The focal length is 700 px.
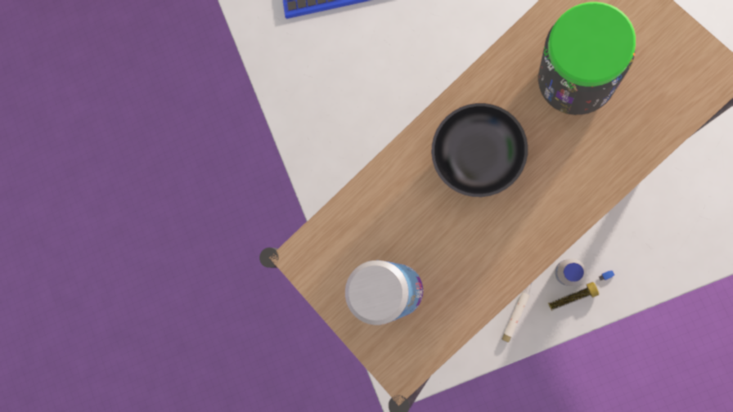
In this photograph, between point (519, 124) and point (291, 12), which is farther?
point (291, 12)

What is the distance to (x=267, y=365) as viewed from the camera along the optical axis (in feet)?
6.36

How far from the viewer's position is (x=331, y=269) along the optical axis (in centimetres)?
71.9

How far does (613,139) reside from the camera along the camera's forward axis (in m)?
0.68

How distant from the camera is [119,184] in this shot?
207.7 cm

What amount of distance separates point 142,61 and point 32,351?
925 millimetres

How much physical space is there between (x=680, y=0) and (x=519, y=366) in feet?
3.29

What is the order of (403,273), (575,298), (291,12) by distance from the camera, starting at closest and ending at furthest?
(403,273) < (575,298) < (291,12)

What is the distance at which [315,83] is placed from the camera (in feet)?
4.24

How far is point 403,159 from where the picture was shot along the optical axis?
2.355 feet

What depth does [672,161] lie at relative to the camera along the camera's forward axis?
1.17m

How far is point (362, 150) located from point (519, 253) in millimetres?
614

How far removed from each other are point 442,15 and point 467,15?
4.6 cm

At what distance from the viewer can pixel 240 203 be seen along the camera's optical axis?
78.85 inches

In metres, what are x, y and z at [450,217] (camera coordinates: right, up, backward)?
(0.084, -0.012, -0.703)

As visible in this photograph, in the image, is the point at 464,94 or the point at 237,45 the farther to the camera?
the point at 237,45

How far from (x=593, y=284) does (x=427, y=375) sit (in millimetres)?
555

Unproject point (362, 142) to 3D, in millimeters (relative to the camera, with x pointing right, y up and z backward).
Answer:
(-7, 115, -1264)

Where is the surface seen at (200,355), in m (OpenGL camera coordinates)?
(-0.469, -0.423, -1.977)

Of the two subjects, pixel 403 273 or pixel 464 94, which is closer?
pixel 403 273

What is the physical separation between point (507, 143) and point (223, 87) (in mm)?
1493

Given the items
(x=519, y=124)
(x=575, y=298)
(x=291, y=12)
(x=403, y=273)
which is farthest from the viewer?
(x=291, y=12)

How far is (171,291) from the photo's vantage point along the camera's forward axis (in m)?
2.01
